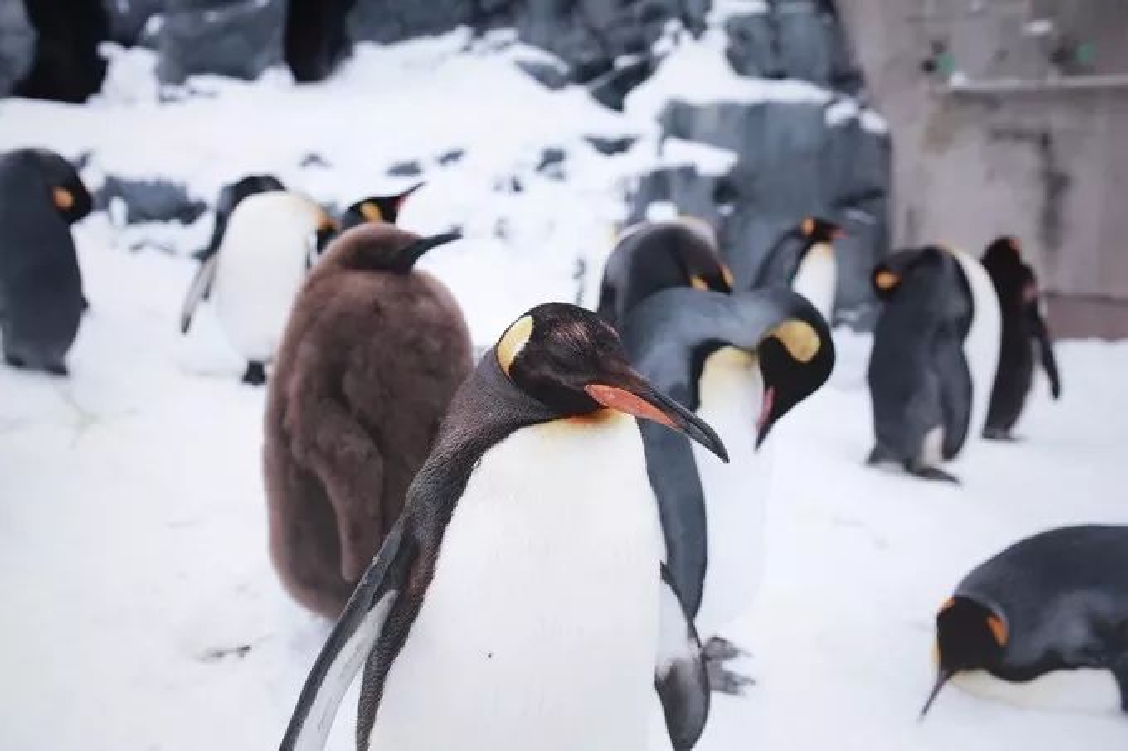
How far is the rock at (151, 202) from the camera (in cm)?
281.8
